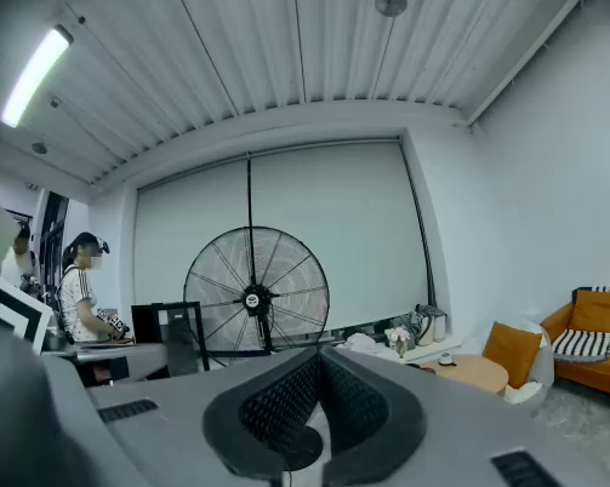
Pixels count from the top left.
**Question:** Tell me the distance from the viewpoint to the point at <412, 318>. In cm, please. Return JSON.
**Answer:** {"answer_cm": 123}

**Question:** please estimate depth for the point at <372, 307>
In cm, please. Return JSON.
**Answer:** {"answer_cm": 142}

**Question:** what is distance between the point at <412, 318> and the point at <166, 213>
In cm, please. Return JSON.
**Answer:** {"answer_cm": 258}

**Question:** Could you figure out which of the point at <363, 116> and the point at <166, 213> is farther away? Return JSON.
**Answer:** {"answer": "point at <166, 213>"}

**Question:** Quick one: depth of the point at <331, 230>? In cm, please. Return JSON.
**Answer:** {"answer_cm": 156}

